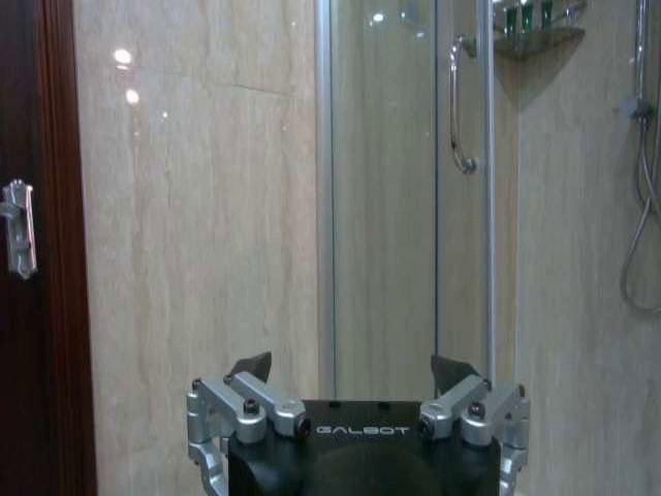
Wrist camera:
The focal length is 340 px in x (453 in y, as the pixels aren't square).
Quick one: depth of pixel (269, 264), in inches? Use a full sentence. The camera sees pixel (269, 264) at a depth of 32.7 in.
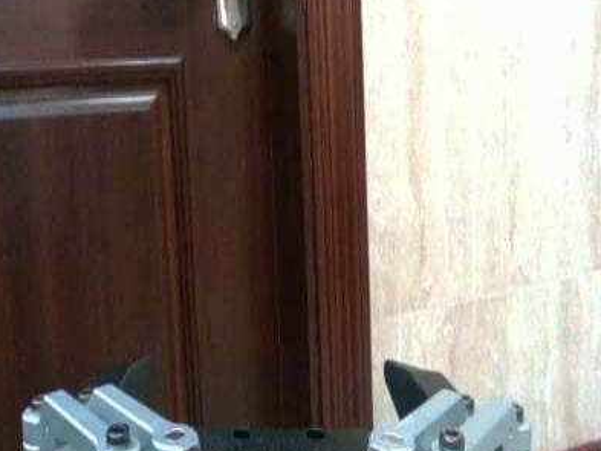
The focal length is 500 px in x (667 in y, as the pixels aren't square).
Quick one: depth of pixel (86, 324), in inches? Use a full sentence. The camera sees pixel (86, 324) at a depth of 23.7 in.
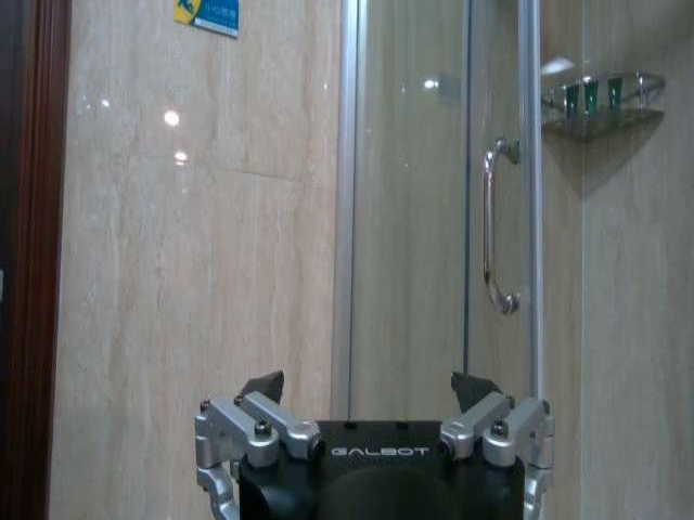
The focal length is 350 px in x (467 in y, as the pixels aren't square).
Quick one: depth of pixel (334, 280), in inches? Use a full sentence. The camera sees pixel (334, 280) at a depth of 31.2 in.
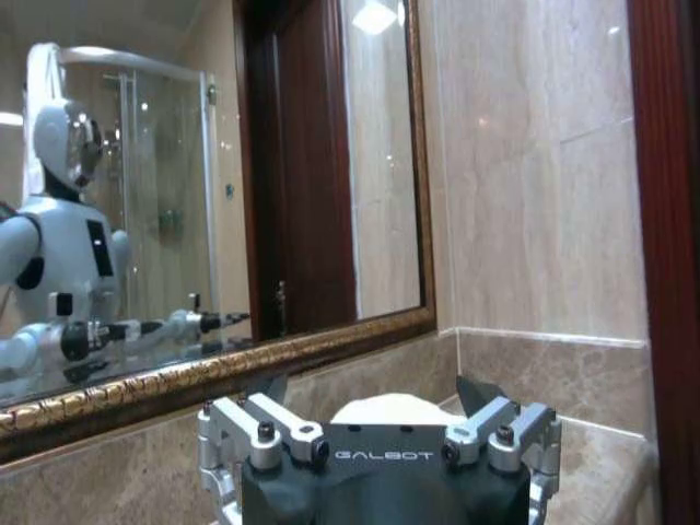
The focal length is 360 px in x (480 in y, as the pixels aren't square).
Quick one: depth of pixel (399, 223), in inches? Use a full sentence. The camera sees pixel (399, 223) at a depth of 40.7 in.
